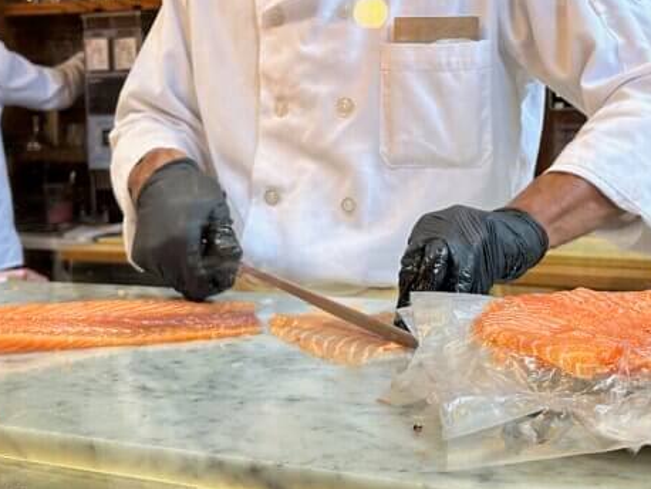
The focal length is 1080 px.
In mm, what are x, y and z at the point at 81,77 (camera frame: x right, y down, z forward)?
(-369, -254, 1622)

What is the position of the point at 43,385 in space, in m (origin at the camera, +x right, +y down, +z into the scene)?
(-0.25, 0.12, 0.97)

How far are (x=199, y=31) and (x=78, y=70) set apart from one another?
0.21 meters

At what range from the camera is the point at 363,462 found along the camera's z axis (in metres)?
0.72

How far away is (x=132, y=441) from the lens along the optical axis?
80 centimetres

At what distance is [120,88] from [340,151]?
40cm

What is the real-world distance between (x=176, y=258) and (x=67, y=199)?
1.60 ft

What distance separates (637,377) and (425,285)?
0.35 metres

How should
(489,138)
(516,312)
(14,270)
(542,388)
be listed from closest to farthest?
(542,388)
(516,312)
(489,138)
(14,270)

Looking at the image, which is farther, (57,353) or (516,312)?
(57,353)

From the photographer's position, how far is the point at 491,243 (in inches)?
43.5

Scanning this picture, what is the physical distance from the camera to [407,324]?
99cm

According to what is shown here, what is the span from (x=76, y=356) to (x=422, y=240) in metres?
0.36

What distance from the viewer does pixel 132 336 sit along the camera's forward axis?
113 centimetres

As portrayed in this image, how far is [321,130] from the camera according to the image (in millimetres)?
1424

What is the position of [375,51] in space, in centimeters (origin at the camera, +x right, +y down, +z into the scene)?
(6, -25, 136)

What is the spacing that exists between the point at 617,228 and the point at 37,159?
970 mm

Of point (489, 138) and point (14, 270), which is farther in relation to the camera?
point (14, 270)

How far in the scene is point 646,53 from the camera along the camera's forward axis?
117 cm

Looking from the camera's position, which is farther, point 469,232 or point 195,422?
point 469,232

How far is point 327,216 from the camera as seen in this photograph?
1.42m

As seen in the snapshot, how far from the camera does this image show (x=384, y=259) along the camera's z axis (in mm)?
1357

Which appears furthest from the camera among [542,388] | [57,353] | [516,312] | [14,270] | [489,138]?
[14,270]
